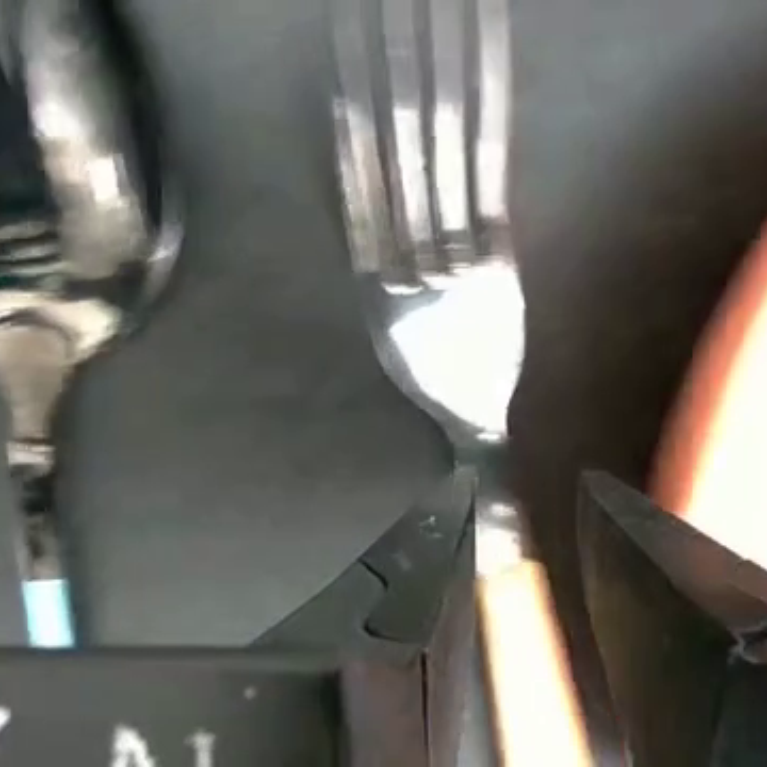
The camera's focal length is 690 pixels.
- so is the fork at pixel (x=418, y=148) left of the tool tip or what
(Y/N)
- Y
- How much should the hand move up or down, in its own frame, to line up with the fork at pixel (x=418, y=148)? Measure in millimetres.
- 54 mm up
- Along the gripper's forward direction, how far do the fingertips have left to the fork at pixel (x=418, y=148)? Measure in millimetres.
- ~16 mm
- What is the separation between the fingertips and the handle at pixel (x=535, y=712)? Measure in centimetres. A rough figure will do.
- ~4 cm
